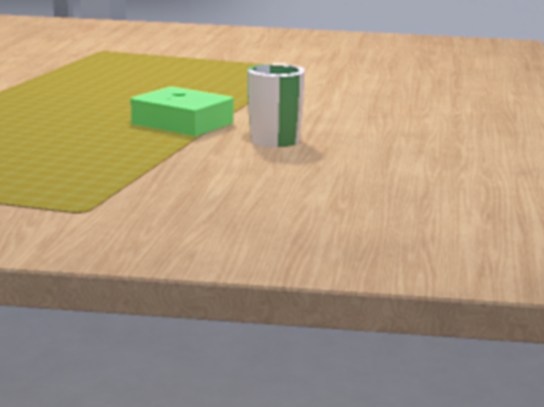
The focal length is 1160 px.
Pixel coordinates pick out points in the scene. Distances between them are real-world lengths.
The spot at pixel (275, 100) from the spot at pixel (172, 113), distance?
11.5 cm
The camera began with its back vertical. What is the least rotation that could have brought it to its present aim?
18°
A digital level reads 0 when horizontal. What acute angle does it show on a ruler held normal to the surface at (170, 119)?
0°
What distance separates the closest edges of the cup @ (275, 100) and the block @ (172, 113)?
4.3 cm
